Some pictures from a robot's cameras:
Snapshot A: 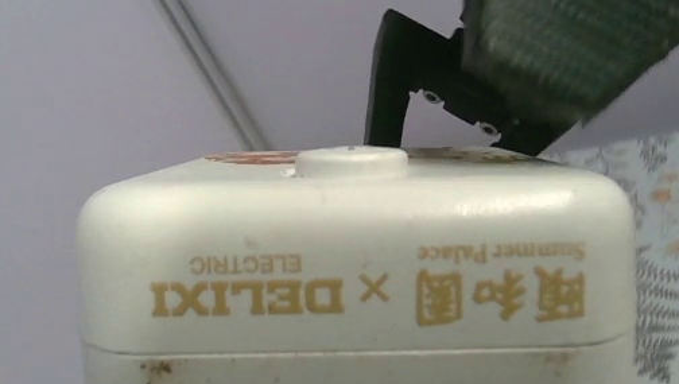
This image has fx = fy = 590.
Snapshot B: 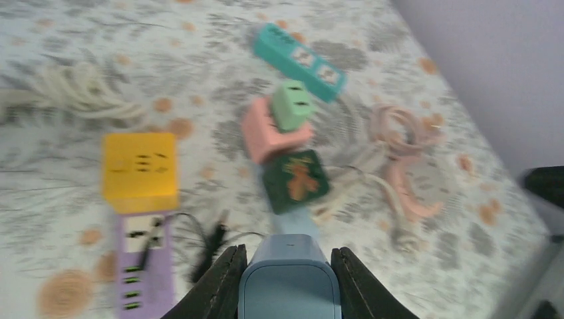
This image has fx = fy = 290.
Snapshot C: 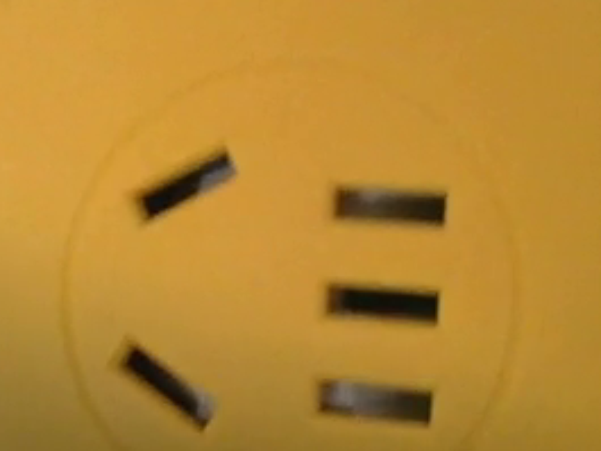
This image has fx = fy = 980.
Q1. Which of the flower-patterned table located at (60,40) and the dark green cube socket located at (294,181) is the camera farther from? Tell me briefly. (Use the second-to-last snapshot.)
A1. The flower-patterned table is the farther one.

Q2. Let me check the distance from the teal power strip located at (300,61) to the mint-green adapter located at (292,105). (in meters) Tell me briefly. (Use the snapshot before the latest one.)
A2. Roughly 0.199 metres in a straight line.

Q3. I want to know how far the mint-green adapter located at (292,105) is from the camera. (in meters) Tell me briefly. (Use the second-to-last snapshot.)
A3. 0.286 metres or so.

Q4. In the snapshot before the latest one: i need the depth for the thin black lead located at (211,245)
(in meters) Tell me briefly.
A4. It's roughly 0.320 metres from the lens.

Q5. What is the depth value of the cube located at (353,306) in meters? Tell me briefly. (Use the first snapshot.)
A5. Around 0.052 metres.

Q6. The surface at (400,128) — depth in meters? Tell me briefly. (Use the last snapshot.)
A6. It's 0.063 metres away.

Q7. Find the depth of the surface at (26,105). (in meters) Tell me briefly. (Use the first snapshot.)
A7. I'd estimate 0.608 metres.

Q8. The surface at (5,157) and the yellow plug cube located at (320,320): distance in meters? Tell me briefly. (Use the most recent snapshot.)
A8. It comes to 0.025 metres.

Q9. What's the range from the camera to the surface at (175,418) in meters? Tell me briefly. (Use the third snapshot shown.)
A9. I'd say 0.066 metres.

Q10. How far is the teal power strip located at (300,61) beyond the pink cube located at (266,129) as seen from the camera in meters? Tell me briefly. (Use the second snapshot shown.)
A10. 0.141 metres more distance.

